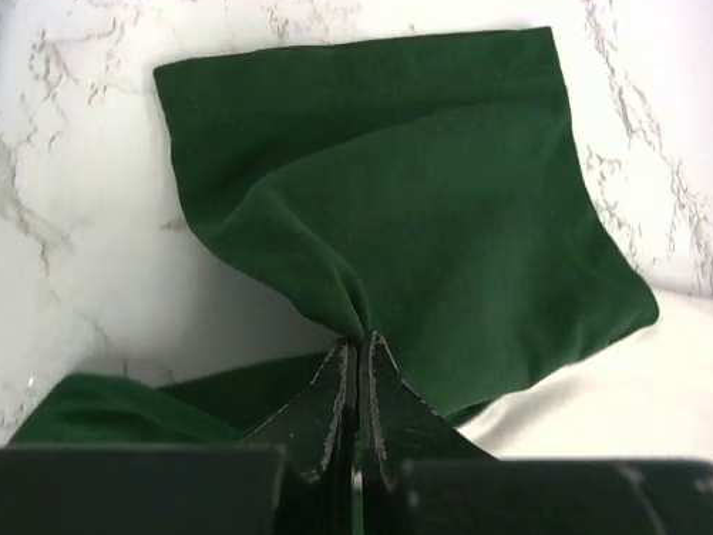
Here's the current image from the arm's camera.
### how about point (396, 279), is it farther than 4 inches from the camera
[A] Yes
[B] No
A

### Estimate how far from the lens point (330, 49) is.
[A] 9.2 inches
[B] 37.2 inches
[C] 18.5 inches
A

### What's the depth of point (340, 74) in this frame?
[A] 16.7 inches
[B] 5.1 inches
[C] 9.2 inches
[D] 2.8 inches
C

